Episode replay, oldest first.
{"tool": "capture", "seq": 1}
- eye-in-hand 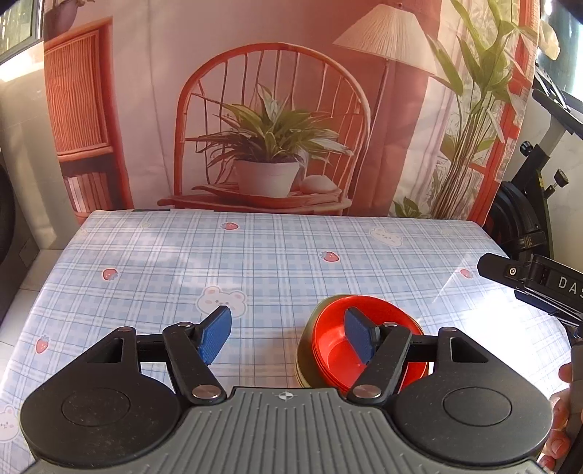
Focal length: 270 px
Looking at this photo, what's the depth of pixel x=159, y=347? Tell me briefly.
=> Its depth is about 90 mm.
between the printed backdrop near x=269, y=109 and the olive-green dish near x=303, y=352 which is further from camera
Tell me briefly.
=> The printed backdrop is further away.
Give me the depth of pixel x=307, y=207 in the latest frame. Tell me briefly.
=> The depth is 654 mm.
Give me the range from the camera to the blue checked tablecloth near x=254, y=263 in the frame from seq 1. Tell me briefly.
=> Around 418 mm.
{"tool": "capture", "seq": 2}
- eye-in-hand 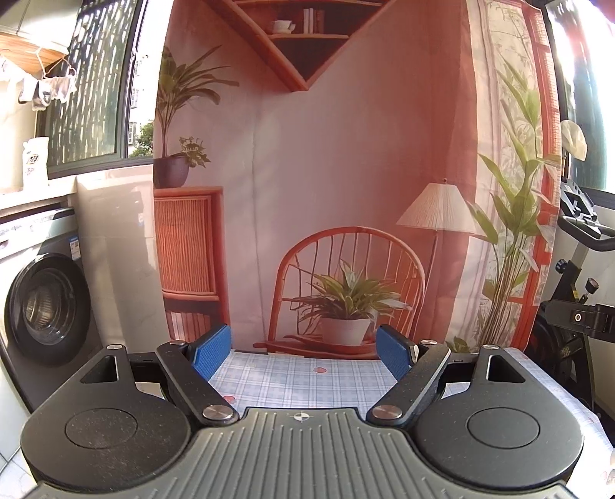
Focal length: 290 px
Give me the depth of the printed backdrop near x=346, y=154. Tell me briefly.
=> The depth is 648 mm.
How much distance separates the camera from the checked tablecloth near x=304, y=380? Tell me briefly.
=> Looks like 612 mm.
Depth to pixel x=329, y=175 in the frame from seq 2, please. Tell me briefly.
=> Around 664 mm.
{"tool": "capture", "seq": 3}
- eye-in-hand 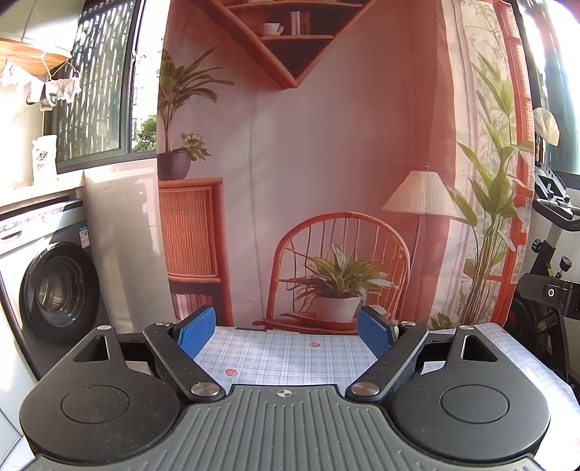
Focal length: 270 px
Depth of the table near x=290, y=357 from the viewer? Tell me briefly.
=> I'd say 621 mm.
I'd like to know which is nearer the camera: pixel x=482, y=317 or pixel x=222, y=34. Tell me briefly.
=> Pixel x=222, y=34, by the look of it.
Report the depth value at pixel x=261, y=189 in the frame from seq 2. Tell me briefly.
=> Approximately 678 mm.
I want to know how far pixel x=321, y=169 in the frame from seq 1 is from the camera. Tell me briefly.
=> 599 mm, roughly.
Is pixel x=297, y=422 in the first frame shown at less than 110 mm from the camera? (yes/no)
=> yes
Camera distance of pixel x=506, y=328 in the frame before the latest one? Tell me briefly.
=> Roughly 775 mm from the viewpoint.
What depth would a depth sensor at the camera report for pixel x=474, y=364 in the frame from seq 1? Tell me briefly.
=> Estimated at 61 mm.
